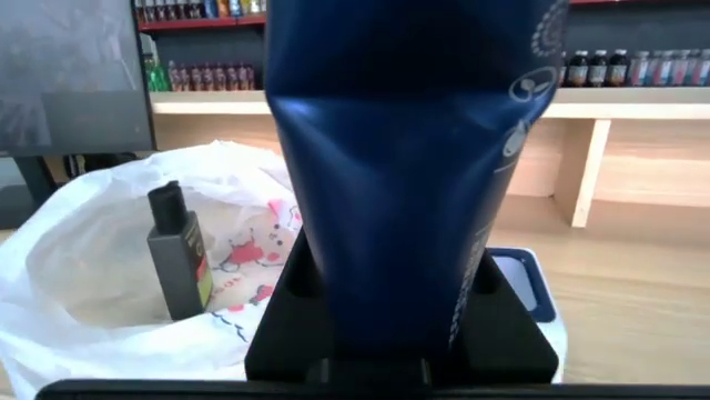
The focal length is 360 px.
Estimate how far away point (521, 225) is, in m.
0.538
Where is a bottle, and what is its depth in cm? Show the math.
Position in the image: (175, 245)
Edges: (152, 256), (203, 243)
Apparent span = sqrt((203 - 152)^2 + (256 - 243)^2) = 53 px
True span: about 5.3 cm
Depth = focal length * true span / apparent span = 360 * 5.3 / 53 = 36.0 cm
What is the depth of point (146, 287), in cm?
41.9
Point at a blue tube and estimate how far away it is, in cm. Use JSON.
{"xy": [411, 87], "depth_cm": 4.5}
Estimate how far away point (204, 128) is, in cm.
68.5
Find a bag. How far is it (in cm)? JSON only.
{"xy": [87, 327], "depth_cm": 31.2}
